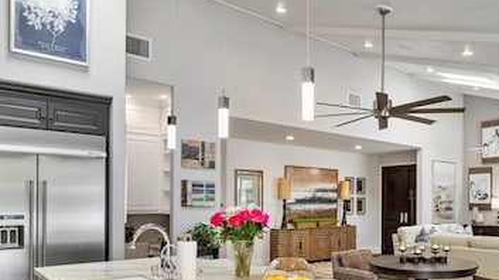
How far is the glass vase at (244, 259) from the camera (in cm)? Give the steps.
Endpoints: (243, 240), (243, 279)
Real size ≈ 23.2 cm
Size in the image = 279 − 240 = 39 px
Focal length ≈ 450 px
Depth = focal length × real size / size in the image = 450 × 23.2 / 39 = 267.7 cm
